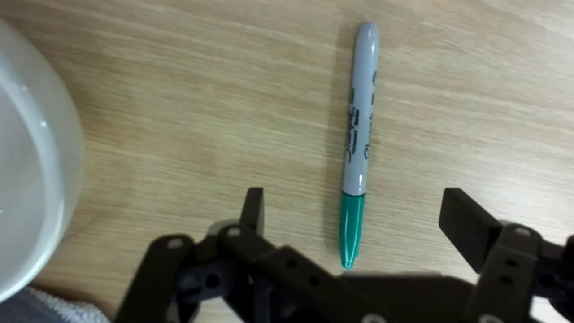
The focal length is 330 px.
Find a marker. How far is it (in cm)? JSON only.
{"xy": [360, 117], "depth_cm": 15.6}
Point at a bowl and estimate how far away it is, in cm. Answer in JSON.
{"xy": [67, 138], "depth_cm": 10.9}
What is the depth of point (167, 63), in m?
0.15
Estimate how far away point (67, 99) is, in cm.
11.9
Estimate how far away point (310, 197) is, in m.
0.18
